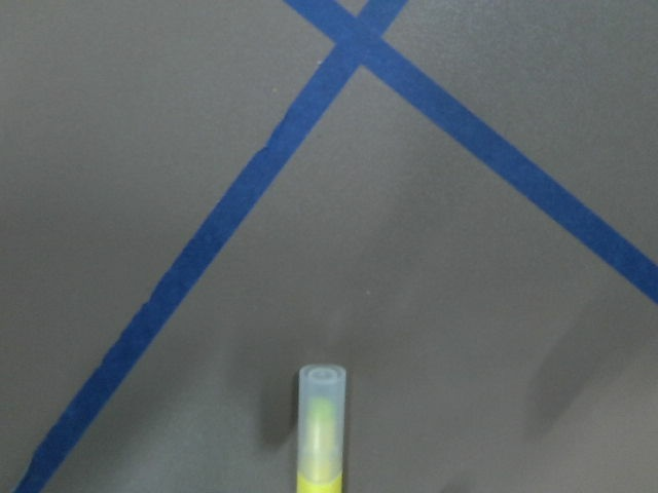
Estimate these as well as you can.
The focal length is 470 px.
depth of pixel x=129, y=432: 169 millimetres
pixel x=258, y=147 depth estimate: 156 millimetres
pixel x=166, y=464 depth estimate: 171 millimetres
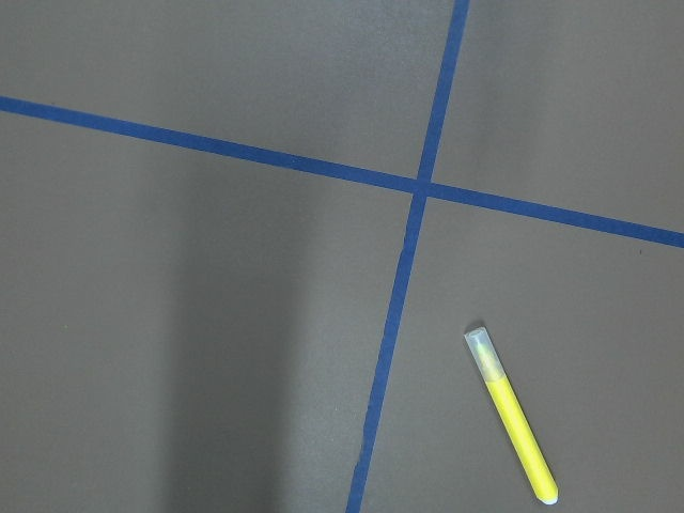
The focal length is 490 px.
depth of pixel x=336, y=324: 355 millimetres
pixel x=631, y=292 depth estimate: 350 millimetres
pixel x=667, y=279 depth estimate: 349 millimetres
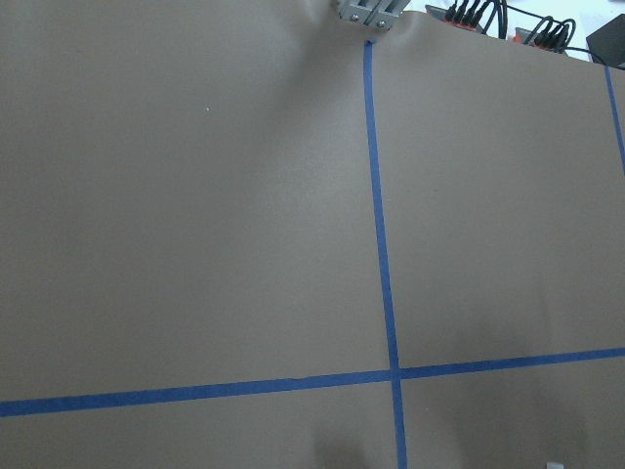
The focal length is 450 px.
depth of pixel x=453, y=281: 475 millimetres
pixel x=39, y=219 depth estimate: 346 millimetres
pixel x=379, y=176 depth estimate: 468 millimetres
